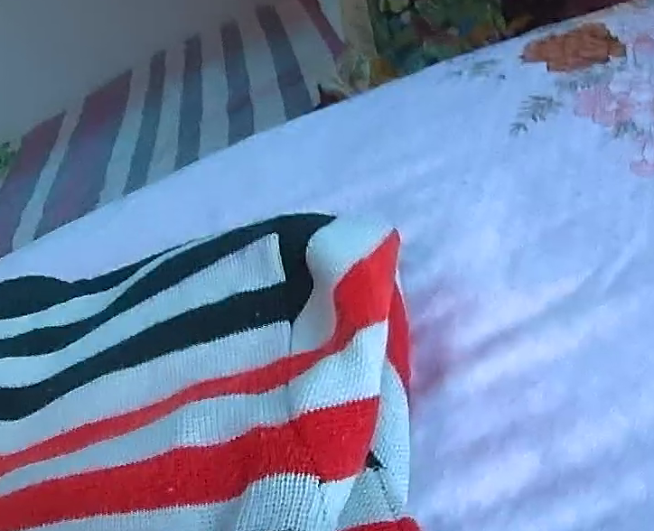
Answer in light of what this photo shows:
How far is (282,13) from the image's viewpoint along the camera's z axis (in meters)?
1.515

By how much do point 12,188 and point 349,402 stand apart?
4.581 ft

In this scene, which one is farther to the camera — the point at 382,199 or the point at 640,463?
the point at 382,199

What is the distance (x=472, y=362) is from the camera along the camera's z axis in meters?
0.220

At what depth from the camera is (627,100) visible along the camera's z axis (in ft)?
0.998

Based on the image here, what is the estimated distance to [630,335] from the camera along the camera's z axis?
203 mm

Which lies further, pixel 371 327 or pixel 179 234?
pixel 179 234

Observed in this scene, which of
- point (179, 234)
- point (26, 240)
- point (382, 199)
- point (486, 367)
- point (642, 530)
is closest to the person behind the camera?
point (642, 530)

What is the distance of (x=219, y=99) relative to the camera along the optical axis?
123.8cm

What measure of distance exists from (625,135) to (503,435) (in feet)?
0.549

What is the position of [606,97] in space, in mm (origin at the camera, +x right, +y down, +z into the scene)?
(141, -90, 313)

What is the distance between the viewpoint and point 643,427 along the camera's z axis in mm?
176

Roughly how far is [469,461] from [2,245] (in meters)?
1.170

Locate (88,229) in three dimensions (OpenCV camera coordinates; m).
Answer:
(-0.154, -0.027, 0.420)

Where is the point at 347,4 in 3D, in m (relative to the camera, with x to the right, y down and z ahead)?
(0.042, -0.467, 1.135)

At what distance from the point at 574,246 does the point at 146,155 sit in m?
1.044

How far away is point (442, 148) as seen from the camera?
1.077 feet

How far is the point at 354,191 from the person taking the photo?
0.327 m

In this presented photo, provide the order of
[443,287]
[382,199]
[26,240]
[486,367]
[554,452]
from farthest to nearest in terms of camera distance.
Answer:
[26,240] > [382,199] > [443,287] > [486,367] > [554,452]

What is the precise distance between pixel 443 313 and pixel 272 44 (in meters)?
1.238

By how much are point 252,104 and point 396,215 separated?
3.009 feet

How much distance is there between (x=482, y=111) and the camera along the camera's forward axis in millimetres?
344
